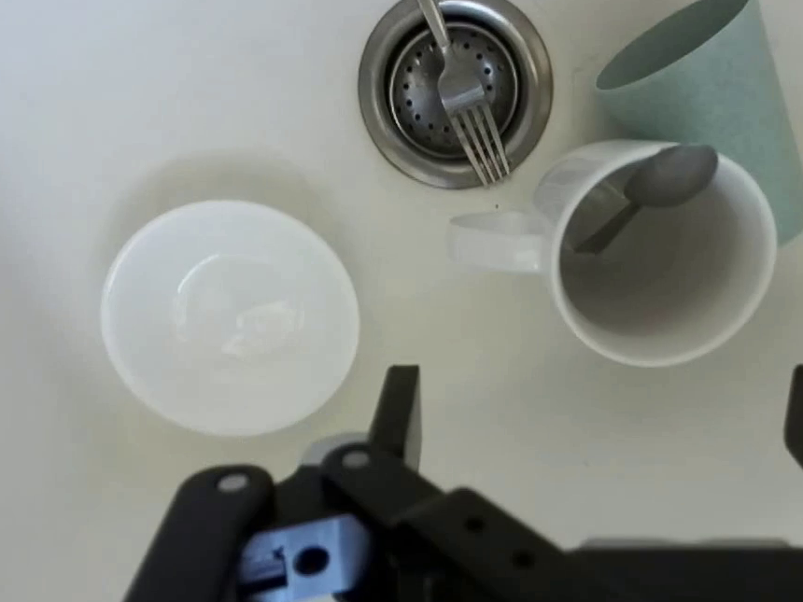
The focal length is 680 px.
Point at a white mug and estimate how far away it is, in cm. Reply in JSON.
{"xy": [672, 288], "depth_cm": 36.7}
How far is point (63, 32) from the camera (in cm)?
36.8
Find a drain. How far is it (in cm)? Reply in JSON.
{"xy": [534, 88], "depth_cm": 42.1}
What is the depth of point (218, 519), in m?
0.097
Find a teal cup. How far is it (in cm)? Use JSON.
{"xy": [736, 120], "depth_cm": 32.5}
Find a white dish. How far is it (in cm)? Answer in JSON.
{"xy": [231, 319], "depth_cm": 41.4}
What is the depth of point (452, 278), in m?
0.444
